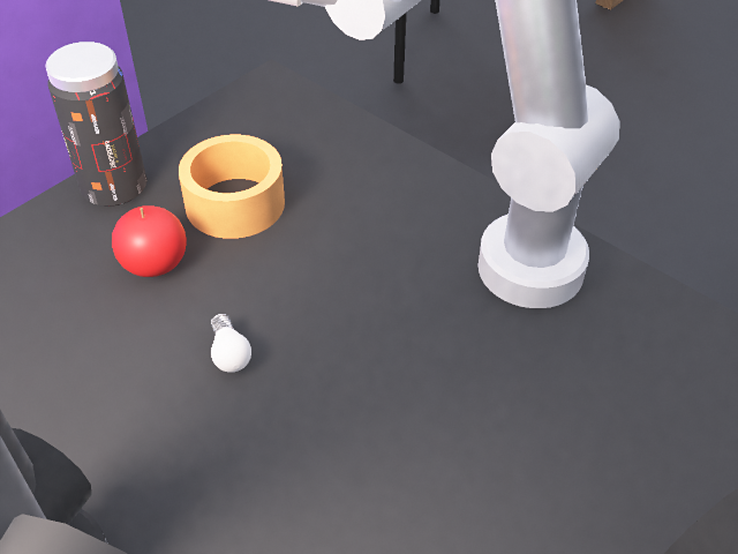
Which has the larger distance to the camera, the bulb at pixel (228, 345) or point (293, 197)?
Point (293, 197).
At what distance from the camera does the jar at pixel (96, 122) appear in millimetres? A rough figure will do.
802 millimetres.
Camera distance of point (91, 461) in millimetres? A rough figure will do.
686 millimetres.
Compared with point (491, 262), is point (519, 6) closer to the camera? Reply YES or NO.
YES.
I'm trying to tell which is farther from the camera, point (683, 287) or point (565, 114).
Point (683, 287).
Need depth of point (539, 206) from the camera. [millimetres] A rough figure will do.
713 millimetres.
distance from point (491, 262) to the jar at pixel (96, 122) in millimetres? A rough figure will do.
376 millimetres.
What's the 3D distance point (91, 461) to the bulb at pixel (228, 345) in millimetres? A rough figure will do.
137 millimetres.
